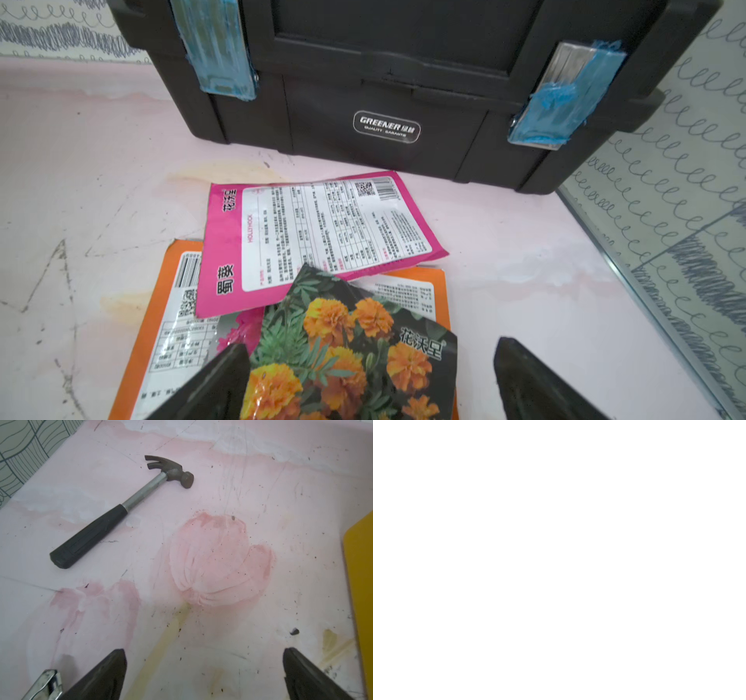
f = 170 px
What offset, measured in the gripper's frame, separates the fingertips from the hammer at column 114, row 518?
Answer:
left: 3.9 inches, up: 2.0 inches, forward: 4.7 inches
